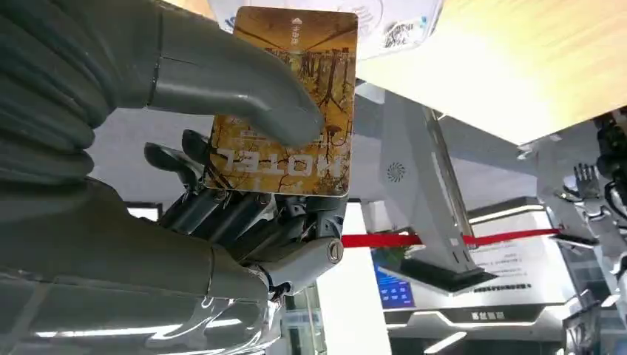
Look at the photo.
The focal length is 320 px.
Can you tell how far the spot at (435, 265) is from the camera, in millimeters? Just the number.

1296

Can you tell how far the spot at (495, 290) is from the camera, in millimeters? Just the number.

6475

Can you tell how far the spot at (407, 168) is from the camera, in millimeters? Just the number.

1414

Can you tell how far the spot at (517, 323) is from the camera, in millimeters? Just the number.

6125

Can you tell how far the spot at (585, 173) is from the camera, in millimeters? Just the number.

1637

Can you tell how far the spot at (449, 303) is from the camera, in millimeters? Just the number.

7072

